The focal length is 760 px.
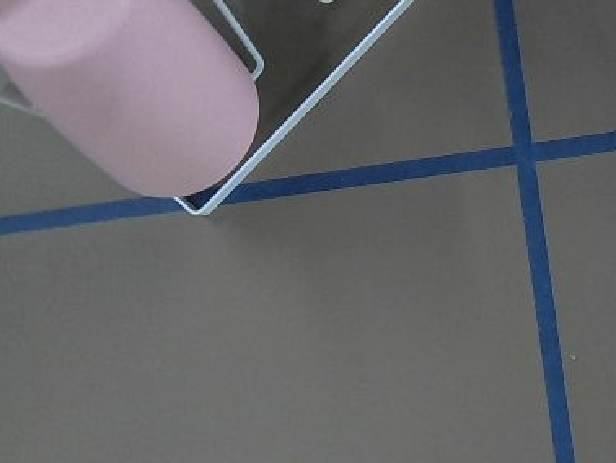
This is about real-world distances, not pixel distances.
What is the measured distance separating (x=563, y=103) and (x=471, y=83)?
0.048 m

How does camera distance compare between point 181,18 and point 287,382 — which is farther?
point 287,382

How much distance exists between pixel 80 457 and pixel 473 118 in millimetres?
273

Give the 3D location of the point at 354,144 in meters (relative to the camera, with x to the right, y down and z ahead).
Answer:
(0.024, -0.045, 0.394)

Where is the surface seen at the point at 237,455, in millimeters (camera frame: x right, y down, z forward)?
(-37, 117, 400)

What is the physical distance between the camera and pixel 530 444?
0.375 metres

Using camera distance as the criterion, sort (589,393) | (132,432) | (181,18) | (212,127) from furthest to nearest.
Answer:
(132,432)
(589,393)
(212,127)
(181,18)

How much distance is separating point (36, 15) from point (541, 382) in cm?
27.8

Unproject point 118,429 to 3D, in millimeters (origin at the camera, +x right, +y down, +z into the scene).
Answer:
(-99, 105, 411)

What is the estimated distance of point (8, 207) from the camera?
16.74 inches

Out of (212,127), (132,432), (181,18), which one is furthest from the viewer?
(132,432)

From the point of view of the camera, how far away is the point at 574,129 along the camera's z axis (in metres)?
0.375

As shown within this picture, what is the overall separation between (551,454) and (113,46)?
0.280 metres

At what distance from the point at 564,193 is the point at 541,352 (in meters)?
0.082

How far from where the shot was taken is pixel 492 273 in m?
0.380

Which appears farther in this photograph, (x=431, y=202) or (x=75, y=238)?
(x=75, y=238)

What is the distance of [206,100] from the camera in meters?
0.303

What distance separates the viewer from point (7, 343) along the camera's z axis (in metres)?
0.423

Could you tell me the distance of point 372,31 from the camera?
0.385 m

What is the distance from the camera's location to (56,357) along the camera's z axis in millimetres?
418

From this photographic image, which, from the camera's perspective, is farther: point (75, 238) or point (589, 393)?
point (75, 238)

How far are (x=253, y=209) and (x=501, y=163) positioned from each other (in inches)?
5.14

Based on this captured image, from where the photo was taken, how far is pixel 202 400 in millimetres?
404
